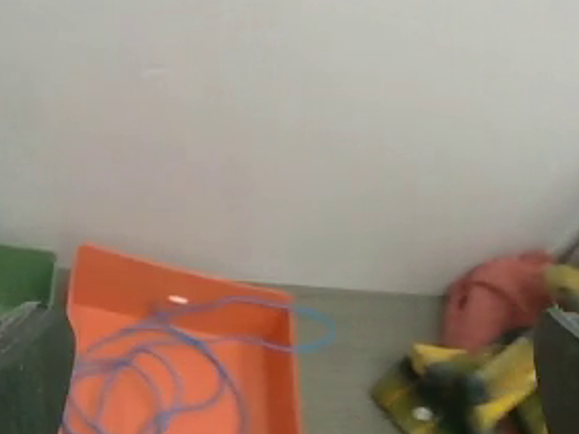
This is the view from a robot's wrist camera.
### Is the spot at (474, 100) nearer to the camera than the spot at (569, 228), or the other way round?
The spot at (474, 100).

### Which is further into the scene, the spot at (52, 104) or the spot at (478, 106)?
The spot at (478, 106).

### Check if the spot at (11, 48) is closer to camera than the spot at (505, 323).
Yes.

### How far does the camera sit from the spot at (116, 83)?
57.8cm.

